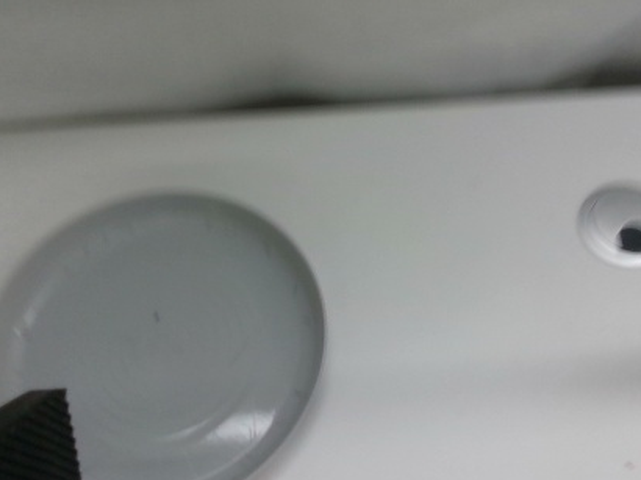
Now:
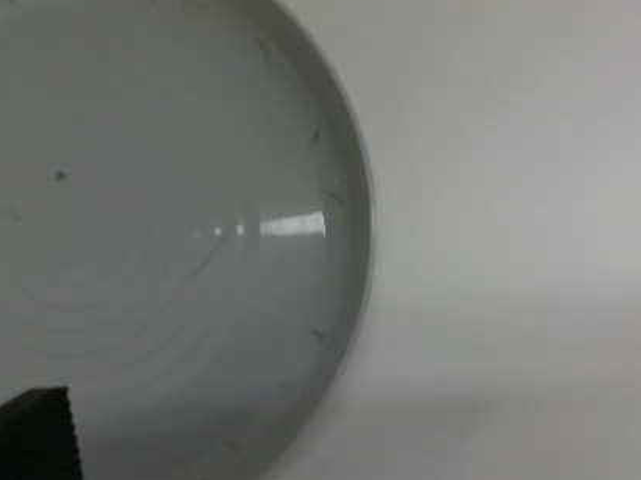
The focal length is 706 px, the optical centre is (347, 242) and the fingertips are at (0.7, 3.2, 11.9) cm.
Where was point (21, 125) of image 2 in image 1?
[134, 292]
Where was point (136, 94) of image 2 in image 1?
[198, 274]
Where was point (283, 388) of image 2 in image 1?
[278, 425]
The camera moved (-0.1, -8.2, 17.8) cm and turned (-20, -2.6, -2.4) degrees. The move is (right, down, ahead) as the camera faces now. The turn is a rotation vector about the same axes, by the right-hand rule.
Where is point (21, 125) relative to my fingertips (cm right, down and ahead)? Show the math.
Same point in image 1: (134, 292)
Lens distortion: small
Without the rotation = (134, 292) rotated by (20, 2.6, 2.4) degrees = (165, 32)
Shift in x = 165 - 21 = 144 px
Pixels from centre = 165 - 347 = -182 px
Depth = (focal length * move right - pixels from centre * move ahead) / shift = (706 * (-0.1) - (-182) * 17.8) / 144 = (-70.6 - (-3239.6)) / 144 = 3169 / 144 = 22.0 cm
Right of the camera = (x - centre x) * depth / focal length = (21 - 347) * 22.0 / 706 = -10.2 cm
Down from the camera = (y - centre y) * depth / focal length = (125 - 242) * 22.0 / 706 = -3.6 cm
From the fingertips = (right, down, depth) - fingertips = (-10.2, -3.6, 22.0) - (0.7, 3.2, 11.9) = (-10.9, -6.8, 10.1) cm
Would closing now pinch that exact spot? no
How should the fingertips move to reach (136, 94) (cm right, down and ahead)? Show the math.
Same point in image 1: (198, 274)
Lens distortion: small
Without the rotation = (198, 274) rotated by (20, 2.6, 2.4) degrees = (229, 16)
Shift in x = 229 - 136 = 93 px
Pixels from centre = 229 - 347 = -118 px
Depth = (focal length * move right - pixels from centre * move ahead) / shift = (706 * (-0.1) - (-118) * 17.8) / 93 = (-70.6 - (-2100.4)) / 93 = 2029.8 / 93 = 21.8 cm
Right of the camera = (x - centre x) * depth / focal length = (136 - 347) * 21.8 / 706 = -6.5 cm
Down from the camera = (y - centre y) * depth / focal length = (94 - 242) * 21.8 / 706 = -4.6 cm
From the fingertips = (right, down, depth) - fingertips = (-6.5, -4.6, 21.8) - (0.7, 3.2, 11.9) = (-7.2, -7.8, 9.9) cm
Would closing now pinch that exact spot? no
